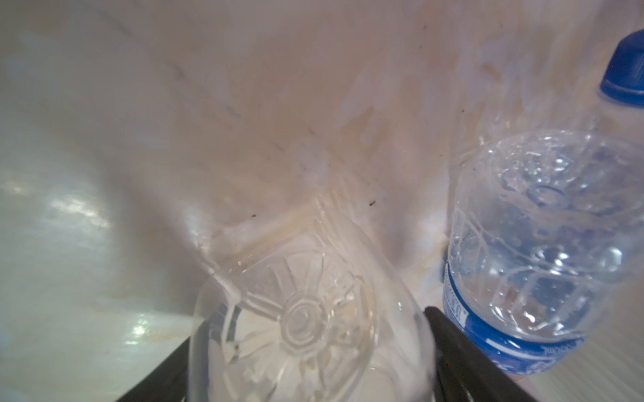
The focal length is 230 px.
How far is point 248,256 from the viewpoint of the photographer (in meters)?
0.09

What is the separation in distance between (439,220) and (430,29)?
0.09 m

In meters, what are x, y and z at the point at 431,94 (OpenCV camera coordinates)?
(0.041, -0.038, 0.083)

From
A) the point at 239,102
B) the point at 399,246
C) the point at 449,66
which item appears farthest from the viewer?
the point at 399,246

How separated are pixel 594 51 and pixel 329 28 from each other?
0.483 feet

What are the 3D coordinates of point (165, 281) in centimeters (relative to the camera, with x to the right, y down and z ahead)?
(-5.3, 2.6, 8.0)

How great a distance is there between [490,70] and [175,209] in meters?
0.12

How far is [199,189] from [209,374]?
56mm

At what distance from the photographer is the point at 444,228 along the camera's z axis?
137 mm

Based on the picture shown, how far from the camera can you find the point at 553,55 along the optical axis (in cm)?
9.9

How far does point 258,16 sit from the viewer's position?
0.174ft

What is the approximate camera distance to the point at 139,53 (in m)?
0.05

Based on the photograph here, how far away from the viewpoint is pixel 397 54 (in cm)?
7.1

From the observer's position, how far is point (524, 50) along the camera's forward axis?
0.298 feet

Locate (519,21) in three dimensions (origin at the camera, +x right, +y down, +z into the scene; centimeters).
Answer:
(7.5, -6.4, 8.2)

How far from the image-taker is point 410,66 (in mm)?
74

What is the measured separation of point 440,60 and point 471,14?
16 mm

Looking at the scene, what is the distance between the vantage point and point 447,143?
10.1 cm

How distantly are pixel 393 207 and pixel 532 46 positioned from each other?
84mm

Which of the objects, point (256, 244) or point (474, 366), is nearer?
point (474, 366)

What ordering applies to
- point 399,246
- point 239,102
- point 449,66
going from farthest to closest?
point 399,246 > point 449,66 > point 239,102

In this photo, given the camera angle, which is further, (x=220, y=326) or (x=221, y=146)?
(x=220, y=326)
